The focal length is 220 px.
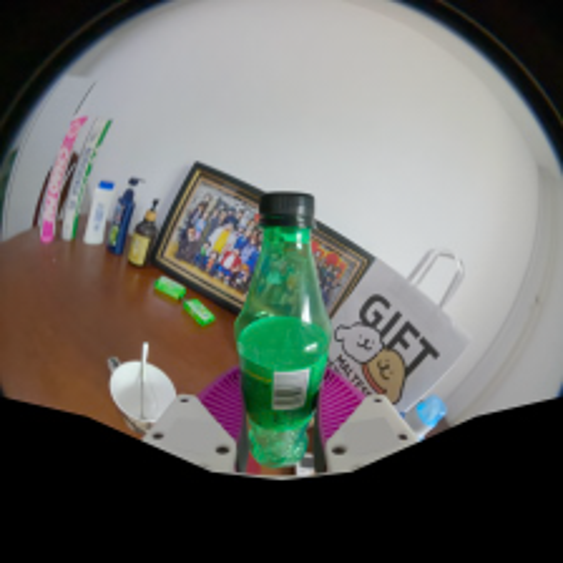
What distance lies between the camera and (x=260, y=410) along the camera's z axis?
4.25 inches

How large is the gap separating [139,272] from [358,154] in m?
0.752

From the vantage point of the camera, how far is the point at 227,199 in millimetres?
601

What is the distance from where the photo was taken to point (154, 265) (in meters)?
0.614

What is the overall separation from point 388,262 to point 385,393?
0.431m

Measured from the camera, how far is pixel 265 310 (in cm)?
9.7

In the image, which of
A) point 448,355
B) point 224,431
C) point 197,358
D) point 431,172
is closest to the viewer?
point 224,431

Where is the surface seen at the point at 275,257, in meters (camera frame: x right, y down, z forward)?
(-0.003, -0.010, 0.097)

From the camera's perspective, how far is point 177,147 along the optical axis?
1.913 feet

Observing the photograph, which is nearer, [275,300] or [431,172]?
[275,300]

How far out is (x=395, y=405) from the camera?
0.355 meters

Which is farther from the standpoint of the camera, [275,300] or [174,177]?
[174,177]

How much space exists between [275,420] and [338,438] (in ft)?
0.171

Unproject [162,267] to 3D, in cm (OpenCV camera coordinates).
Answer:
(-37.3, -4.1, 61.3)

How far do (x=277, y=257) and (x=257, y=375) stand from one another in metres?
0.056

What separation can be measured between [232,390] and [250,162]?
651 mm

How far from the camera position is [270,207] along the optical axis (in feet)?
0.306

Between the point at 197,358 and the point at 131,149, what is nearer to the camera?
the point at 197,358

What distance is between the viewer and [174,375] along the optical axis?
35.3 centimetres

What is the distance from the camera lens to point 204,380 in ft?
1.263

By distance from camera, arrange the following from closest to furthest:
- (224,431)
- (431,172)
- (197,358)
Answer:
(224,431) → (197,358) → (431,172)

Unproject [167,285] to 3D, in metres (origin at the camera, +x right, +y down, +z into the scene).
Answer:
(-0.315, 0.012, 0.547)

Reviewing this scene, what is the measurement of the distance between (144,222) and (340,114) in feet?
2.236
